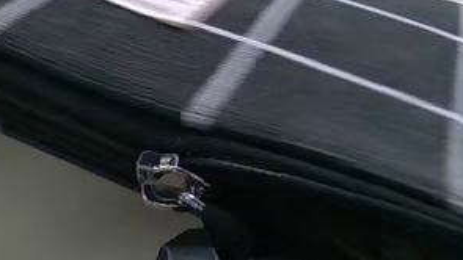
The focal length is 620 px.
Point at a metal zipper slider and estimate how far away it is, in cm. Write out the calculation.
Pixel: (168, 185)
Edges: (139, 179), (206, 183)
Apparent size = √((206 − 139)² + (183 − 179)²) = 67 px
Physical size ≈ 1.1 cm
Distance from the camera = focal length × physical size ÷ apparent size = 620 × 1.1 ÷ 67 = 10.2 cm
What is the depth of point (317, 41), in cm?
12.6
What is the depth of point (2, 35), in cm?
11.1
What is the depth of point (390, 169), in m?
0.091
